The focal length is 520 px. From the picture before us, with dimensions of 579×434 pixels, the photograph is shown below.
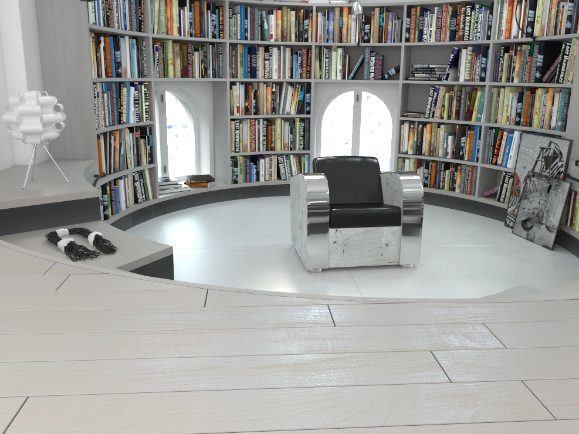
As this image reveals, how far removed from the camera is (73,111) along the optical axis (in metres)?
3.76

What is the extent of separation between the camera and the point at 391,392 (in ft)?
3.53

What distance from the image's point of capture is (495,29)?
15.5 feet

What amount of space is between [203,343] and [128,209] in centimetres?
348

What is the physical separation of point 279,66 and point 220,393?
4884 millimetres

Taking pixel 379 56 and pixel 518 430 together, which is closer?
pixel 518 430

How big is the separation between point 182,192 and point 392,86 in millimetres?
2600

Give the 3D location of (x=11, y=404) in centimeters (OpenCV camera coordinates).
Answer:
(-54, 36, 102)

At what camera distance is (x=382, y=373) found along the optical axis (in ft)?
3.74

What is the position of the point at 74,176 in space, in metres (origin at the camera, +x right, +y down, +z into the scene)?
(-1.34, -0.25, 3.21)

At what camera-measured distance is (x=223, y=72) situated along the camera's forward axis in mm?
5275

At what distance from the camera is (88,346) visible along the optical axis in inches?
48.6

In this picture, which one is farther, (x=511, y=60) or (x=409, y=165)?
(x=409, y=165)

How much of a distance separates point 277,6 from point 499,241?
325cm

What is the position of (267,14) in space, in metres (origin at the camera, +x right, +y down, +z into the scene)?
(-0.24, -2.19, 5.57)

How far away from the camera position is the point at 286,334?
1.31 m

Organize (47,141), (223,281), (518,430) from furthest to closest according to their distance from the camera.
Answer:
(47,141) → (223,281) → (518,430)

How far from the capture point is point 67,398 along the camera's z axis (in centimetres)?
104

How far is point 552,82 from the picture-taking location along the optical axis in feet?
14.5

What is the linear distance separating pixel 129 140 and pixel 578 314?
3.88m

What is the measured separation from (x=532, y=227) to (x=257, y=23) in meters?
3.27

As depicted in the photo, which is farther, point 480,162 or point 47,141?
point 480,162

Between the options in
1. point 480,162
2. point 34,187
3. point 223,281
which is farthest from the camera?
point 480,162
